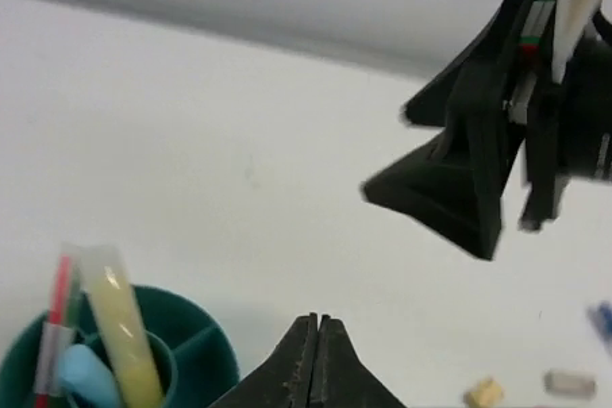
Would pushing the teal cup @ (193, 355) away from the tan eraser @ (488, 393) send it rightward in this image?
no
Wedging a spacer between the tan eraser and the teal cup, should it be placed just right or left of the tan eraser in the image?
left
